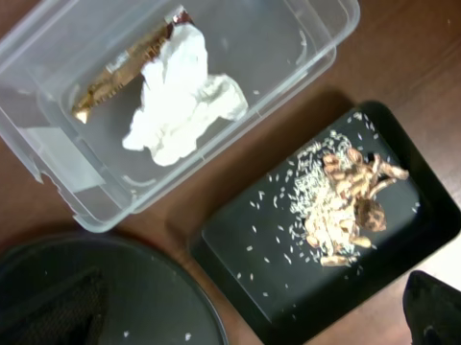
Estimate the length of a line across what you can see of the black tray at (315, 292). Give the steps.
Real span ~ 28.7 cm
Edges: (227, 298), (423, 159)
Span in pixels = sqrt((423 - 227)**2 + (298 - 159)**2) = 240 px
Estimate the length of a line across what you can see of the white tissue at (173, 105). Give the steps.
Real span ~ 9.2 cm
Edges: (145, 65), (197, 138)
Span in pixels = sqrt((197 - 145)**2 + (138 - 65)**2) = 90 px
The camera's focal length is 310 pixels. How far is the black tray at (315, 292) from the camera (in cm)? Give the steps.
Distance = focal length * real span / span in pixels = 310 * 28.7 / 240 = 37.1 cm
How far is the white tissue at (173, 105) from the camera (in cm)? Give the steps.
Distance = focal length * real span / span in pixels = 310 * 9.2 / 90 = 31.7 cm
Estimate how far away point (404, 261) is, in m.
0.374
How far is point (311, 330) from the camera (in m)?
0.383
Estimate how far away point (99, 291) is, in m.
0.091
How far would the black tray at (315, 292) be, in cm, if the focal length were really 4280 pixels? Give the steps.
Distance = focal length * real span / span in pixels = 4280 * 28.7 / 240 = 511.8 cm
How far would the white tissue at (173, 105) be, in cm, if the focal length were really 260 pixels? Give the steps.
Distance = focal length * real span / span in pixels = 260 * 9.2 / 90 = 26.6 cm
